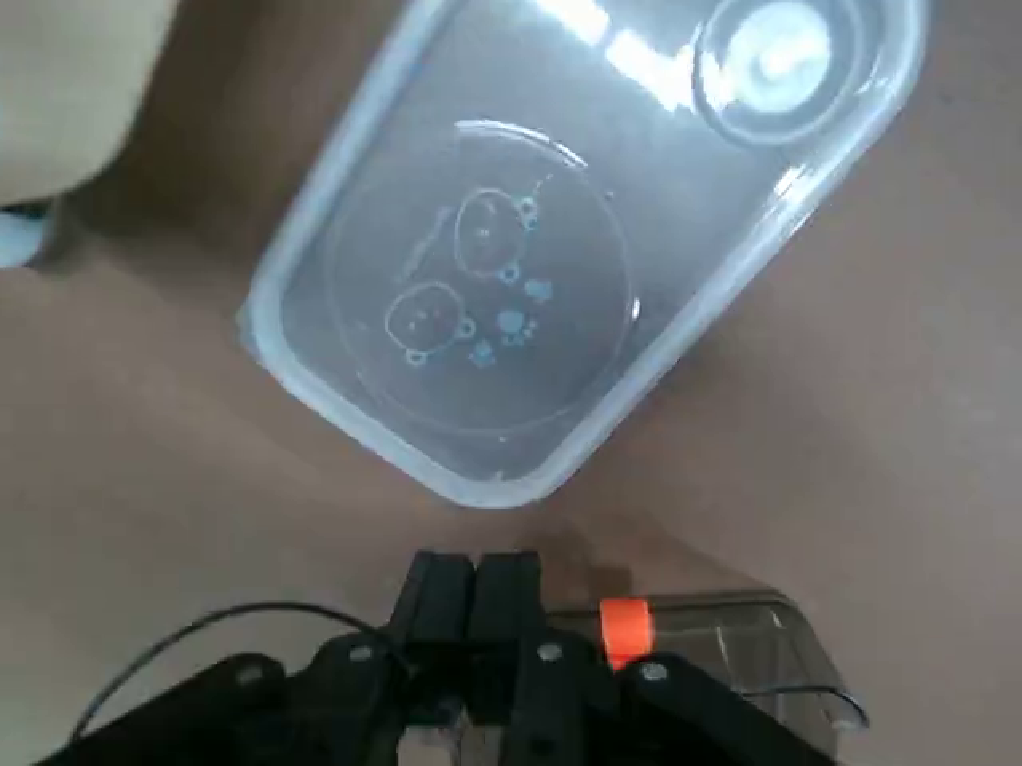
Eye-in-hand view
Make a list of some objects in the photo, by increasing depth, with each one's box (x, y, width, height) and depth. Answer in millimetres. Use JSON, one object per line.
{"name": "light blue object", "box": [0, 212, 48, 56], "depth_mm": 171}
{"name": "clear plastic container", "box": [243, 0, 685, 507], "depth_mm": 175}
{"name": "light blue object", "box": [524, 279, 30, 26], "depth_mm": 182}
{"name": "light blue object", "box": [497, 310, 28, 25], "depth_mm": 186}
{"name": "light blue object", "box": [469, 340, 28, 29], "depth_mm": 191}

